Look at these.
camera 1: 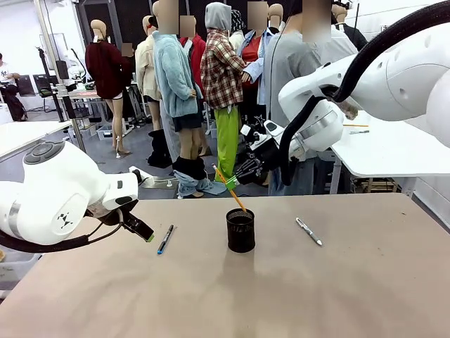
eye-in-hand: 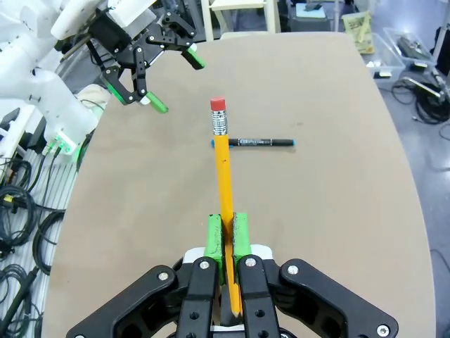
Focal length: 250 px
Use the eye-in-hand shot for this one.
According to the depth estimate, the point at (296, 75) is eighteen inches from the camera.
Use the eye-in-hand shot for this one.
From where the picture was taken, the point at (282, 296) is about four inches away.
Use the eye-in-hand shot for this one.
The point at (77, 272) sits thirteen inches from the camera.
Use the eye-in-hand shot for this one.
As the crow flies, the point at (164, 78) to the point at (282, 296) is twenty-two inches.
